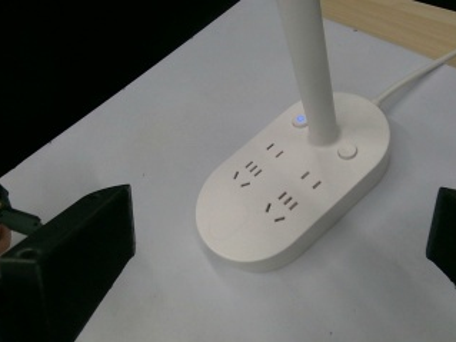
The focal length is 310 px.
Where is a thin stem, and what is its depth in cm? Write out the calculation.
Location: (310, 70)
Edges: (295, 73), (329, 68)
Size in pixels = √((329 - 295)² + (73 - 68)²) = 34 px
Actual size ≈ 2.2 cm
Distance from the camera = focal length · actual size / size in pixels = 310 · 2.2 / 34 = 20.1 cm
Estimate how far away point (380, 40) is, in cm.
33.4
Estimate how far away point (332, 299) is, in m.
0.217
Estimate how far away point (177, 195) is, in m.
0.313
